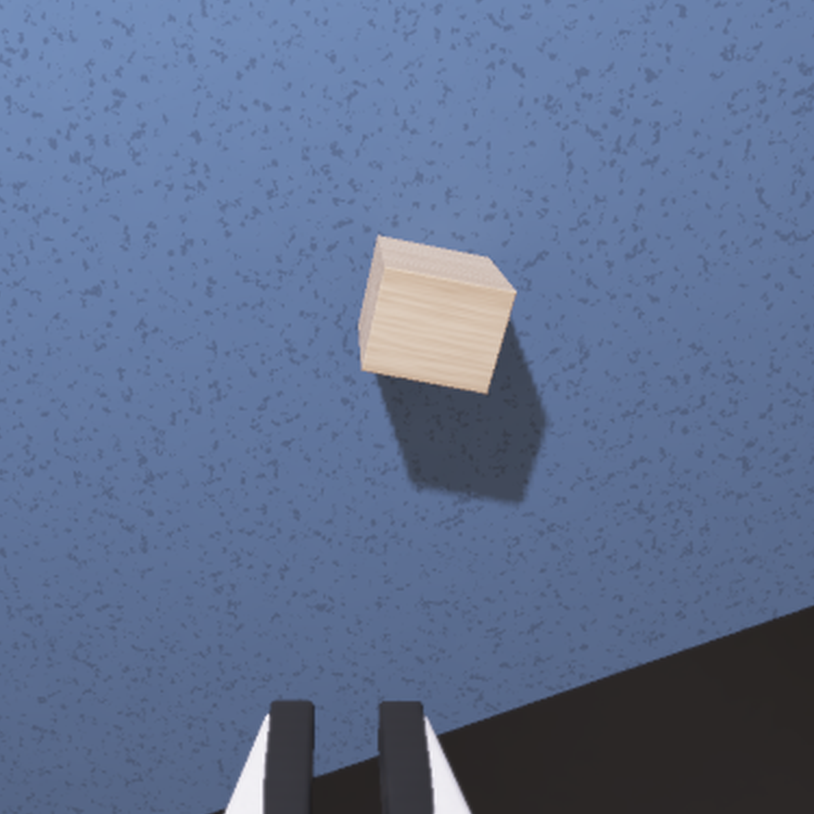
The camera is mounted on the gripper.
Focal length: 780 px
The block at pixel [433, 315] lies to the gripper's right.
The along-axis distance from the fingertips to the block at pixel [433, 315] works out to 0.115 m.
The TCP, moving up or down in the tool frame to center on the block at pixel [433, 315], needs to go 0.035 m up.
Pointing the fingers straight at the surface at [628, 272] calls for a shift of 0.095 m to the right and 0.037 m up.
